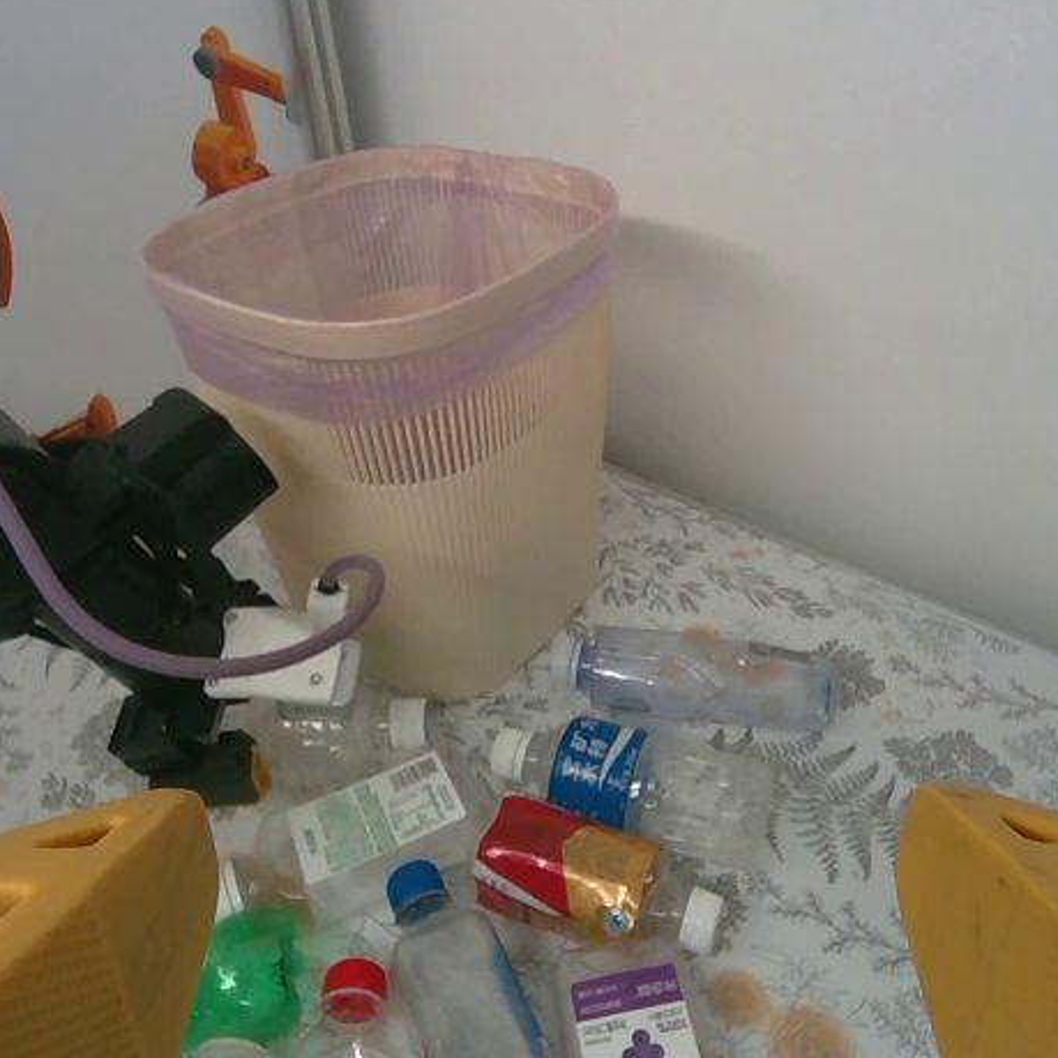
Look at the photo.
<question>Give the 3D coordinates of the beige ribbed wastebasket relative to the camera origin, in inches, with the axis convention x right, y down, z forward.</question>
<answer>(-6.4, -6.6, 26.3)</answer>
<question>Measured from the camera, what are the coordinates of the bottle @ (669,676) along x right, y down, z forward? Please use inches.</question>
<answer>(3.0, 4.4, 23.0)</answer>
